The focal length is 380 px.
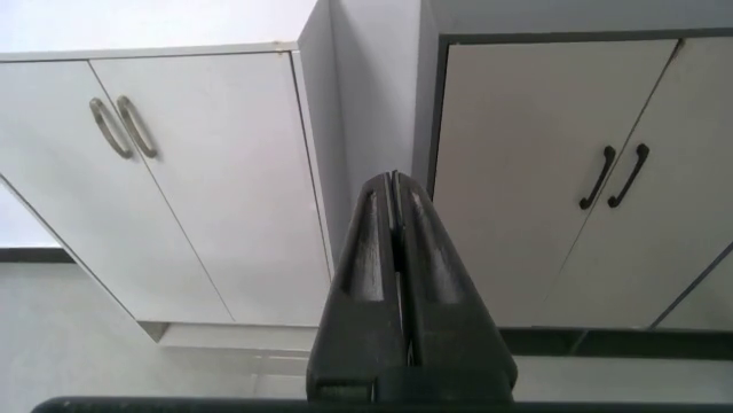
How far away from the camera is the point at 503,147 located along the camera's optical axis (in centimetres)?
63.1

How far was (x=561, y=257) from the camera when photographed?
87.8 cm

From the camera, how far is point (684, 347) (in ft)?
3.495

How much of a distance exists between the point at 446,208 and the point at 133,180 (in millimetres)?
591

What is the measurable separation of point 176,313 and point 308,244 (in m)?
0.578

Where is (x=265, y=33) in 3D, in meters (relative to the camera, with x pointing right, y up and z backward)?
(-0.133, 0.228, -0.498)

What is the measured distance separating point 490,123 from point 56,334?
1.264 m

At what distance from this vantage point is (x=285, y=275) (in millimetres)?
899

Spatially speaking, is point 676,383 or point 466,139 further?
point 676,383

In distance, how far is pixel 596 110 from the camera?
1.897 feet

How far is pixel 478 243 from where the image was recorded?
84.0 centimetres

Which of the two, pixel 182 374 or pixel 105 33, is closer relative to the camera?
pixel 105 33

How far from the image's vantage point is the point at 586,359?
104.9 centimetres

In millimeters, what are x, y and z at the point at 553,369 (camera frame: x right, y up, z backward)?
(520, -454, -1029)

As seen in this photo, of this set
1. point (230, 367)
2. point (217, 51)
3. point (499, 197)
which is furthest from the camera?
point (230, 367)

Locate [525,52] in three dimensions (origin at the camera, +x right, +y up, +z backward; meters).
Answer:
(0.216, 0.207, -0.506)

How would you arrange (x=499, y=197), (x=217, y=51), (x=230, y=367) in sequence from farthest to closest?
(x=230, y=367) > (x=499, y=197) > (x=217, y=51)

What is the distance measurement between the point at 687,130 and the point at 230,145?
0.740 meters

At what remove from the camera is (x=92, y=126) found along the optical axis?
1.957 feet

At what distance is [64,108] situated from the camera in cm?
57.0

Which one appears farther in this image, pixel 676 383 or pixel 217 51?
pixel 676 383

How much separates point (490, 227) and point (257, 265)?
1.739 ft

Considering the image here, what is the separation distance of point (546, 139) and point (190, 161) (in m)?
0.600
